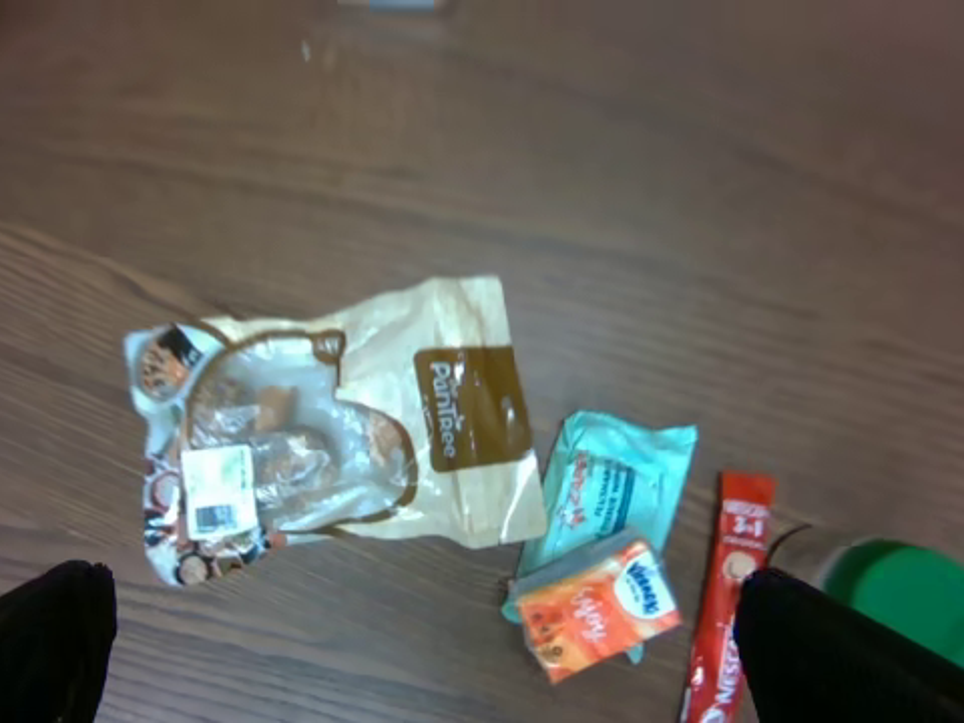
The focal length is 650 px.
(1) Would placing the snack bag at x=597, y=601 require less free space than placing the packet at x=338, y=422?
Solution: yes
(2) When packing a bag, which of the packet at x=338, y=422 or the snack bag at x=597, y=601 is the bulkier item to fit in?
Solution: the packet
